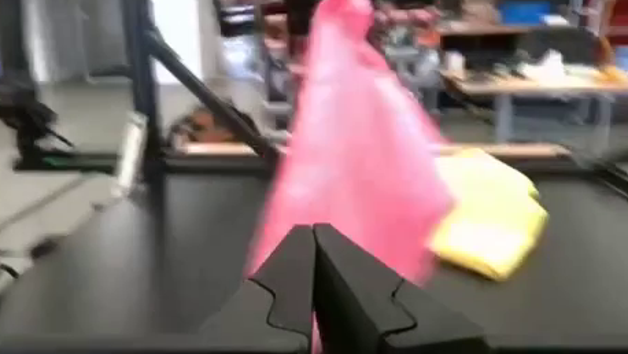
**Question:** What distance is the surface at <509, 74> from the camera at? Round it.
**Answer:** About 221 cm from the camera.

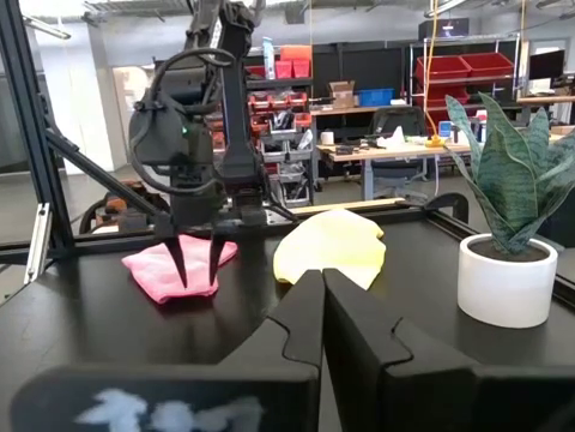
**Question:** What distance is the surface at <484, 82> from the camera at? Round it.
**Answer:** About 365 cm from the camera.

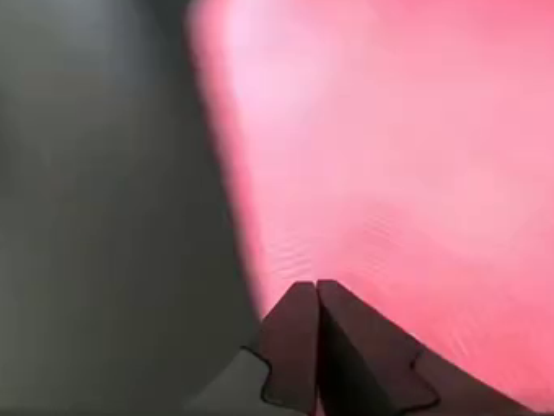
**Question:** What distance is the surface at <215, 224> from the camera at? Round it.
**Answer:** About 15 cm from the camera.

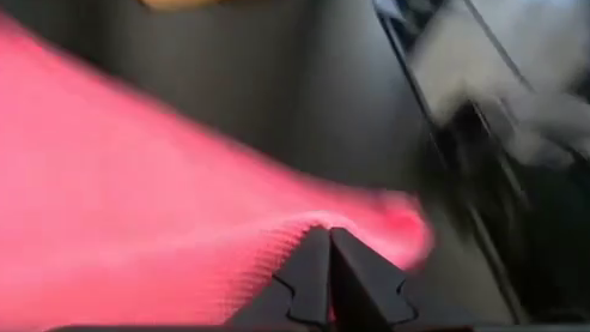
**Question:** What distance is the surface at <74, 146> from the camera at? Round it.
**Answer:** About 21 cm from the camera.

